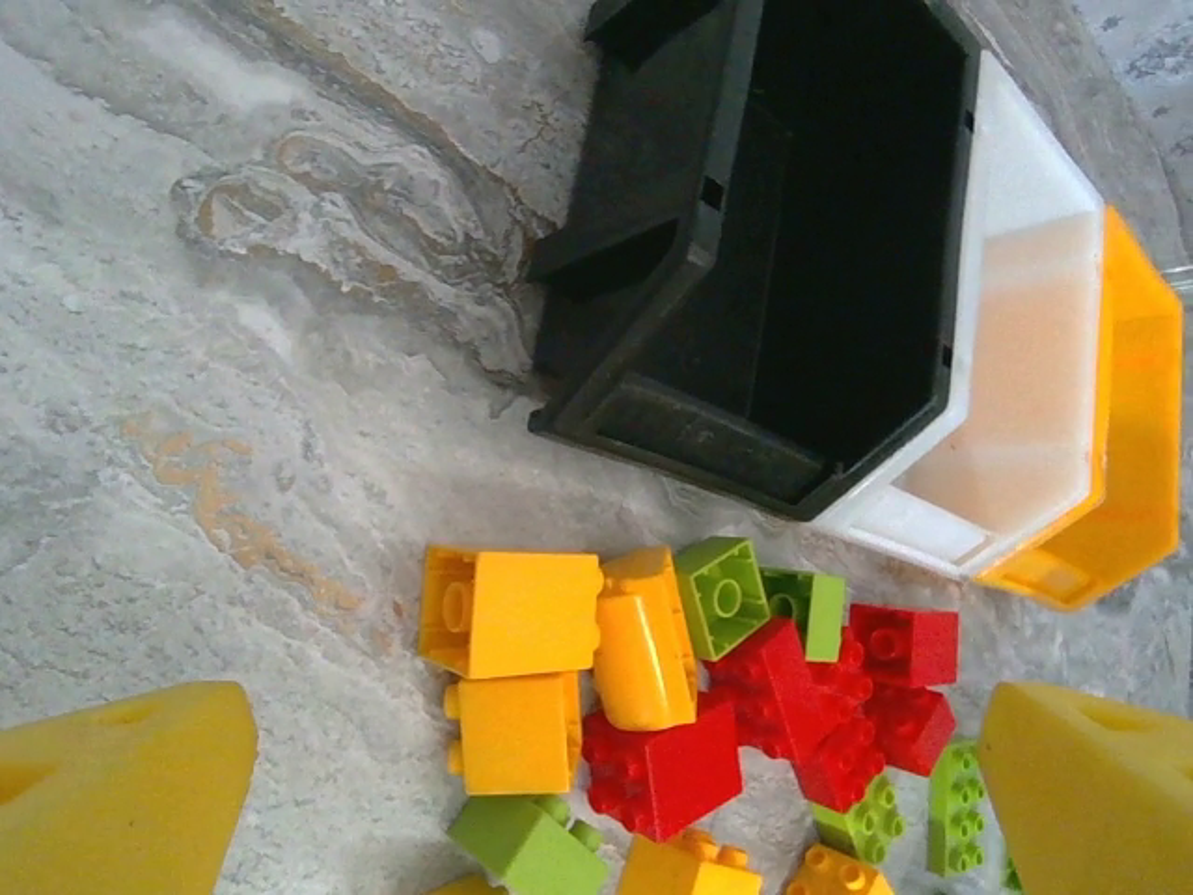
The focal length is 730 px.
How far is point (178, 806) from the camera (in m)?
0.079
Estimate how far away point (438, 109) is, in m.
0.217
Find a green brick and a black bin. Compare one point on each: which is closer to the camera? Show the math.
Green brick: at (519, 838), depth ~ 19.0 cm
Black bin: at (748, 271), depth ~ 29.4 cm
Comparison: 19.0 < 29.4
Closer to the camera: green brick
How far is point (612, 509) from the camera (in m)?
0.250
